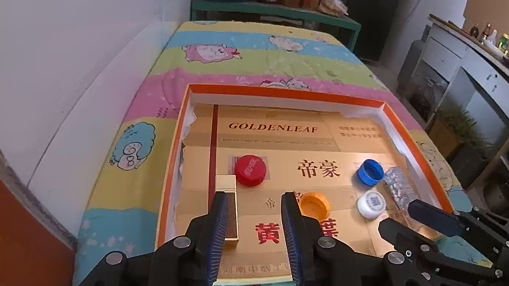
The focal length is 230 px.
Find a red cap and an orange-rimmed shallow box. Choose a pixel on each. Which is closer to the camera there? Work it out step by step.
Red cap: pixel (250, 170), depth: about 21.1 cm
Orange-rimmed shallow box: pixel (287, 91), depth: about 30.2 cm
Compare the depths: 21.1 < 30.2
Closer: red cap
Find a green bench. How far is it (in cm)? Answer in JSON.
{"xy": [276, 11], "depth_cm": 90.0}
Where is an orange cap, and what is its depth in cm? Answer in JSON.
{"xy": [315, 205], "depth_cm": 20.3}
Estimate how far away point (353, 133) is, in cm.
30.2
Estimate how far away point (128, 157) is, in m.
0.220
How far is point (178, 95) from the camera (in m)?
0.313
